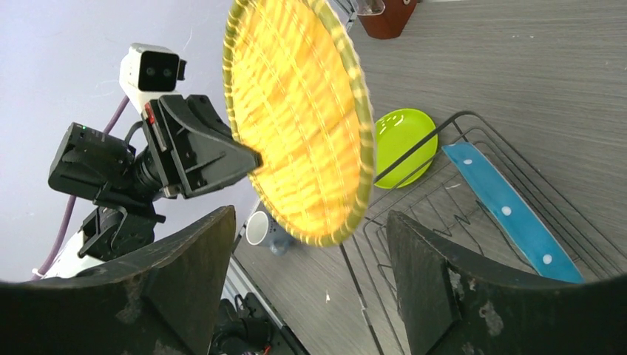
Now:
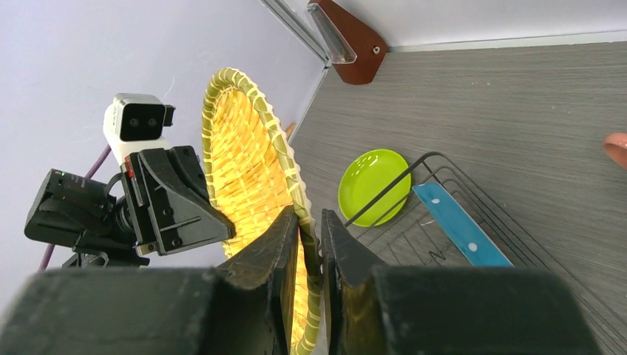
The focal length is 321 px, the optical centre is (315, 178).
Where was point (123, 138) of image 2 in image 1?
[140, 88]
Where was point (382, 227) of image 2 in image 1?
[404, 189]
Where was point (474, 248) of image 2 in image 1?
[508, 212]
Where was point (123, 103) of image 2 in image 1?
[140, 51]
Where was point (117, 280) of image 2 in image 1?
on the gripper
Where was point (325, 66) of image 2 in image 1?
[350, 19]
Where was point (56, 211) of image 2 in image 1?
[79, 163]
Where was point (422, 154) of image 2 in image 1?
[452, 114]
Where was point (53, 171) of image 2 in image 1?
[75, 125]
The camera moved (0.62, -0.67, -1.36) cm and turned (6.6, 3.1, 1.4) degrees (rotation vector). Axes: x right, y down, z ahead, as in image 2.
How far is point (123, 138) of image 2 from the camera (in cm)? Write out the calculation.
Same point in image 1: (140, 88)
Lens distortion: small
With the camera's turn undone = (140, 88) rotated by (-6.6, -3.1, -1.4) degrees = (120, 129)
Disparity in y = 129 - 138 = -9 px, too small to triangulate
Depth ≈ 30.5 cm
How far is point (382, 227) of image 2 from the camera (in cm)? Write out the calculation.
Same point in image 1: (404, 189)
Lens distortion: small
With the camera's turn undone = (404, 189) rotated by (-6.6, -3.1, -1.4) degrees = (387, 224)
Disparity in x = 387 - 382 = 5 px, too small to triangulate
Depth ≈ 56.0 cm
